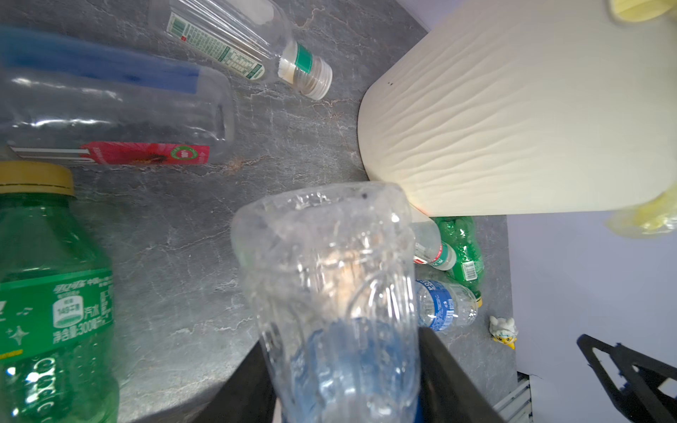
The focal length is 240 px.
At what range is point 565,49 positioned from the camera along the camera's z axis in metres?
0.151

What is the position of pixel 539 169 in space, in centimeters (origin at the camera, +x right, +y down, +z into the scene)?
(16.6, -3.3, 19.3)

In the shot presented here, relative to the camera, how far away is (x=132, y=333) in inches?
7.24

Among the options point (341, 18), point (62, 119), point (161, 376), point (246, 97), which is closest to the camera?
point (62, 119)

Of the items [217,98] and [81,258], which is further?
[217,98]

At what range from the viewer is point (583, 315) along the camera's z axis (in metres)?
0.525

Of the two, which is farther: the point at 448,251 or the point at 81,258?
the point at 448,251

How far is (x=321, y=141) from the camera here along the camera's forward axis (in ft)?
0.991

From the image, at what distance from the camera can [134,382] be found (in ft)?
0.596

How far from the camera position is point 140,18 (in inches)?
8.11

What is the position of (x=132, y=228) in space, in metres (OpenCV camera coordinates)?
(-0.160, 0.012, 0.190)

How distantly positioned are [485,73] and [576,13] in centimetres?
5.6

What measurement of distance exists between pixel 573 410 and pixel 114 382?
855 millimetres

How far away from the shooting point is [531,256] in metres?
0.595

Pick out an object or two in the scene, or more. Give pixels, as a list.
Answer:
- blue label [346,360]

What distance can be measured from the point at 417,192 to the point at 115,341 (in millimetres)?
309

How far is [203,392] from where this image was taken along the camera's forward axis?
205 millimetres

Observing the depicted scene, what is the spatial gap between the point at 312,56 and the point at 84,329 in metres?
0.272
